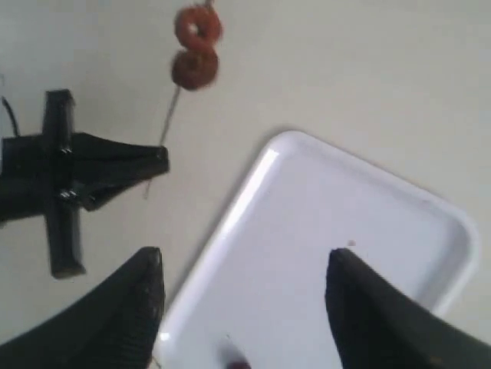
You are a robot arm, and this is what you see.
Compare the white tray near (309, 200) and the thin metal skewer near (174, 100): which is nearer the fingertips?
the white tray
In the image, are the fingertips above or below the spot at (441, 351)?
above
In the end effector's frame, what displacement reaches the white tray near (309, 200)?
2.4 inches to the right, 2.7 inches down, 7.9 inches forward
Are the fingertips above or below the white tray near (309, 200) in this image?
below
